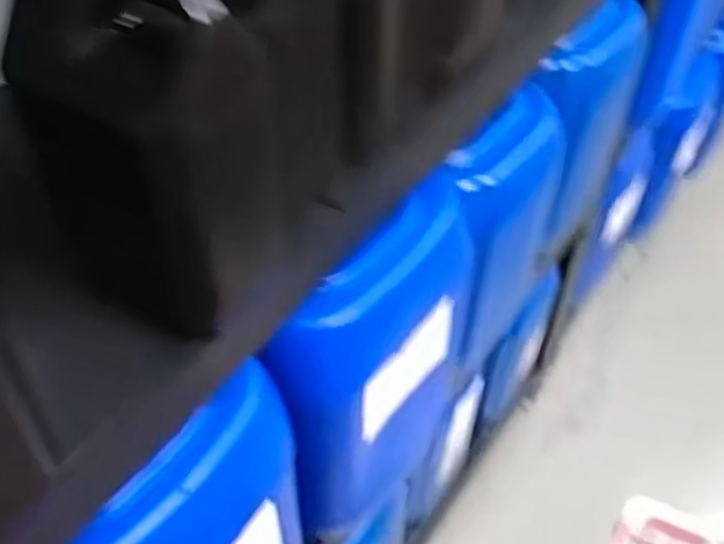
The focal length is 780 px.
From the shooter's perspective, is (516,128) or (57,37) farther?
(516,128)

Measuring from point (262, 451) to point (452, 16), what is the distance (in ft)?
1.228

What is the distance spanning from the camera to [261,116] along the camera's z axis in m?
0.437

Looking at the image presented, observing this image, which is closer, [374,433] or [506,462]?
[374,433]

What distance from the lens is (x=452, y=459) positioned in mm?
1392

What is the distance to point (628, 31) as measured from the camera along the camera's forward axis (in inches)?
41.85

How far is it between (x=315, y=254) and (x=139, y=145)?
208 millimetres

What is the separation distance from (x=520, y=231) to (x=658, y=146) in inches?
31.80

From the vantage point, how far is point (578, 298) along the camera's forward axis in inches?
68.57

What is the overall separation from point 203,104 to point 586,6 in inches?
27.04

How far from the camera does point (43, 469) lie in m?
0.416

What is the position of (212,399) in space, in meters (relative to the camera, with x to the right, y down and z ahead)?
(-0.110, 0.093, 0.562)

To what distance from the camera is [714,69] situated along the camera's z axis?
1.785m

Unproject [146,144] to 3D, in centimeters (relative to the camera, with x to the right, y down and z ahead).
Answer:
(-11.9, -6.9, 41.7)

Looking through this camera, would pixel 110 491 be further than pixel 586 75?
No

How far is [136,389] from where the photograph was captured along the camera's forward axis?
487 millimetres

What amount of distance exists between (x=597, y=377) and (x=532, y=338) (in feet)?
1.224

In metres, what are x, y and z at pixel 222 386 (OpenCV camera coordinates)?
(-0.104, 0.085, 0.569)

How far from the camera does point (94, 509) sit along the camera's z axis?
48.6cm

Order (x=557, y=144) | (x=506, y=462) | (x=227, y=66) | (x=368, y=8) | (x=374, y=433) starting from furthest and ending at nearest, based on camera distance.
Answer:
(x=506, y=462) → (x=557, y=144) → (x=374, y=433) → (x=368, y=8) → (x=227, y=66)

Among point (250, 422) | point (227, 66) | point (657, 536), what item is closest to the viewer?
point (227, 66)

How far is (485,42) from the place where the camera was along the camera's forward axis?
71.1 cm

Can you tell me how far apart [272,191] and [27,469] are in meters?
0.219
